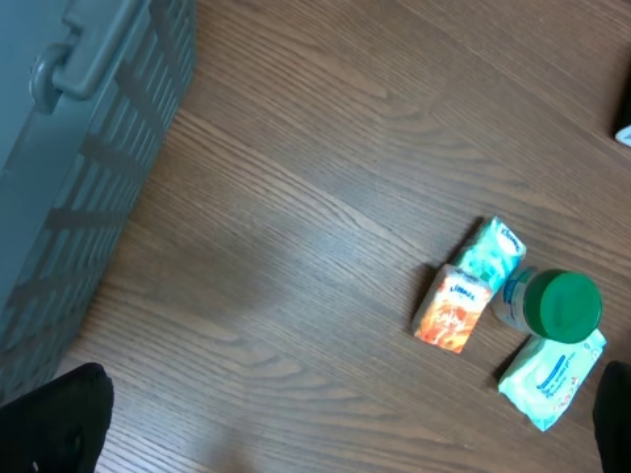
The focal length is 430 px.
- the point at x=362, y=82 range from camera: 0.43 metres.
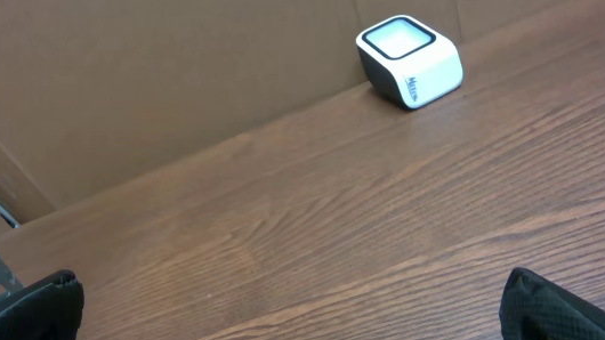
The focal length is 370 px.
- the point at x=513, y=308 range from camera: 0.08 metres.
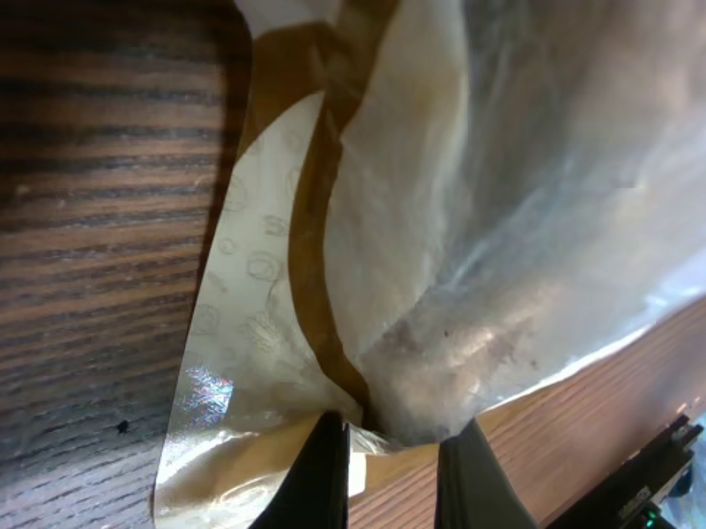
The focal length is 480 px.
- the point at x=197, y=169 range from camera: 0.06 metres.
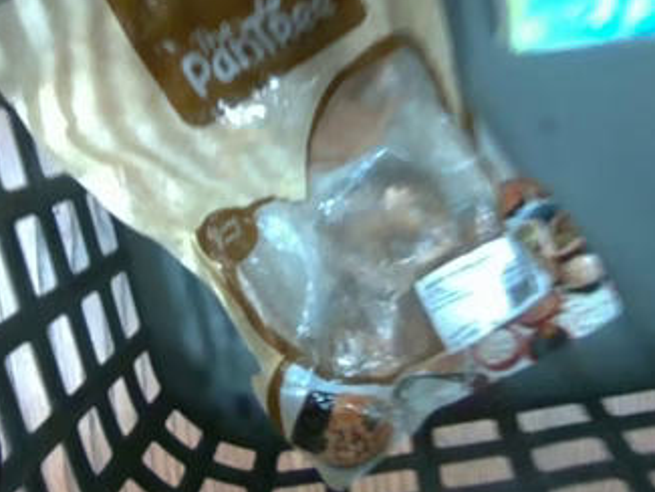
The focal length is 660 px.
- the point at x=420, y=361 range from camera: 0.27 metres.
